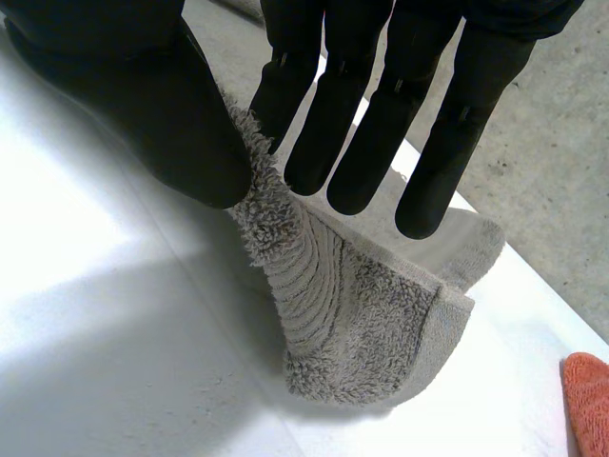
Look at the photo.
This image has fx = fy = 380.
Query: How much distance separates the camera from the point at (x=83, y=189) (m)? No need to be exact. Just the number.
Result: 0.16
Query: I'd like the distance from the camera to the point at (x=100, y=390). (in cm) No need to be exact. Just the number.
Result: 12
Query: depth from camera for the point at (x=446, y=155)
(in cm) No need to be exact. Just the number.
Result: 12
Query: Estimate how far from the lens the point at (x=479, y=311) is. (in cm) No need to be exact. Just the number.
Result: 33
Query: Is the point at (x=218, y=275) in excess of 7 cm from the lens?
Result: yes
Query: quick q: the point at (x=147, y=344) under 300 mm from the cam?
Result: yes
